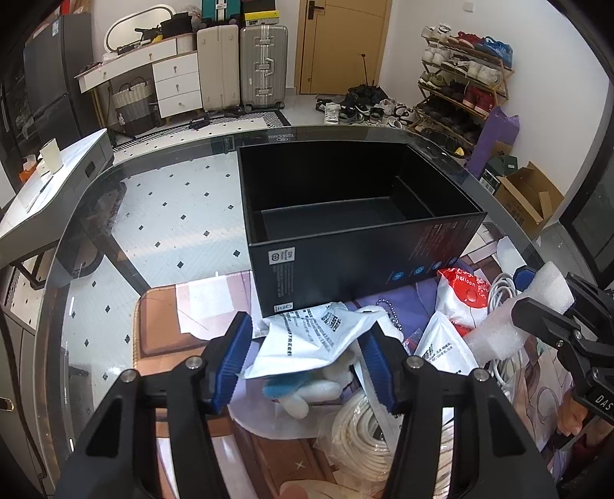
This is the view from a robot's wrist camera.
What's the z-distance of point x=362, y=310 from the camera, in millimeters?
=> Approximately 153mm.
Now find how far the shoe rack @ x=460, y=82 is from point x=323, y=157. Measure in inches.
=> ~68.6in
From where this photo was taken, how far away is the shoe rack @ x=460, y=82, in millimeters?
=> The camera is 1029mm from the shoe rack @ x=460, y=82.
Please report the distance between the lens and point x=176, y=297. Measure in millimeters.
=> Point x=176, y=297 sits about 162mm away.
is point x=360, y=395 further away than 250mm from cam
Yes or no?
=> No
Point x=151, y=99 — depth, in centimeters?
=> That's 122.0cm.
